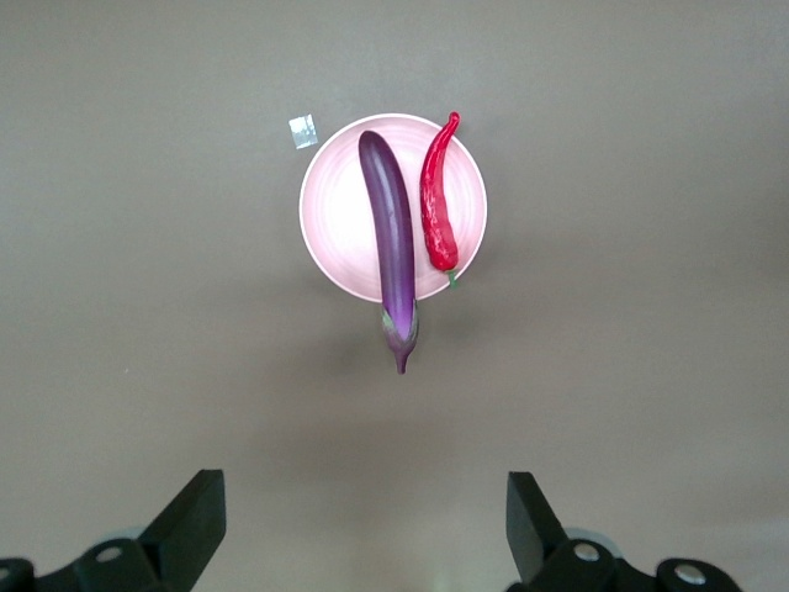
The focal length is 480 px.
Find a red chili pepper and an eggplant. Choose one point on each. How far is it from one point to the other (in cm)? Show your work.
Red chili pepper: at (439, 237), depth ≈ 50.2 cm
Eggplant: at (382, 173), depth ≈ 47.4 cm
Difference in the image plane ≈ 8.4 cm
Depth difference = 50.2 - 47.4 = 2.8 cm
Straight-line distance = √(difference in the image plane² + depth difference²) = √(8.4² + 2.8²) = 8.9 cm
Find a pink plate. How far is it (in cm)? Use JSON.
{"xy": [335, 212], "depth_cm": 51.8}
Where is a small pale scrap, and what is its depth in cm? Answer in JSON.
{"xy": [302, 128], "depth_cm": 50.4}
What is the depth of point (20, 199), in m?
0.51
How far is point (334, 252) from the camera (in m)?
0.53
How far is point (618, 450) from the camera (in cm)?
61.4
